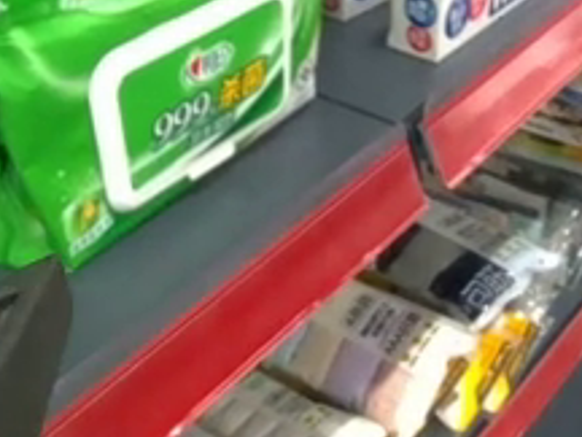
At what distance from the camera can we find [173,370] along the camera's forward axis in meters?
0.354

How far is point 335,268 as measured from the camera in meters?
0.415

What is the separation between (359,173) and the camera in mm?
429

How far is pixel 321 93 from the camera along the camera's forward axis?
19.22 inches

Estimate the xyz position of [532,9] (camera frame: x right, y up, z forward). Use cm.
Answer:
(14.7, 12.7, 55.6)

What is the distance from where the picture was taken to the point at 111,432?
1.092 ft

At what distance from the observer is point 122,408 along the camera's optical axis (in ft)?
1.108

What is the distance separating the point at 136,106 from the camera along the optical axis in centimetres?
36.1

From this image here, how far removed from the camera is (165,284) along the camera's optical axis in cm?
36.7

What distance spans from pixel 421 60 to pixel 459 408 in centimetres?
41.3

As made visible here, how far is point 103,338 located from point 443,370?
0.513 meters

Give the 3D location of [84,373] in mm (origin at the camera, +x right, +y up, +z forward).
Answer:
(-77, -58, 330)

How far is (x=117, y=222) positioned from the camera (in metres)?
0.388

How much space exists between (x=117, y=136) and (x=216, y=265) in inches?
2.58

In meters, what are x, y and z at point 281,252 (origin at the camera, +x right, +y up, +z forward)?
(-0.005, -0.016, 0.391)

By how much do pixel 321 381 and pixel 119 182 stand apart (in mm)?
503

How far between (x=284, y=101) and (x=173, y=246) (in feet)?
0.335
